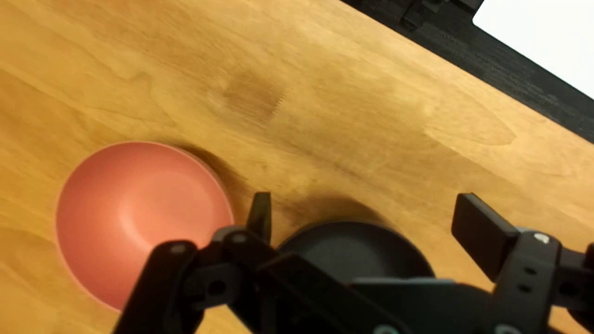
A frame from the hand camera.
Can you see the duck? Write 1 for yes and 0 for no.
0
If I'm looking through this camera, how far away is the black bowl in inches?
About 14 inches.
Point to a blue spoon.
I can't answer that: there isn't a blue spoon in the photo.
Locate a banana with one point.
I can't see the banana here.
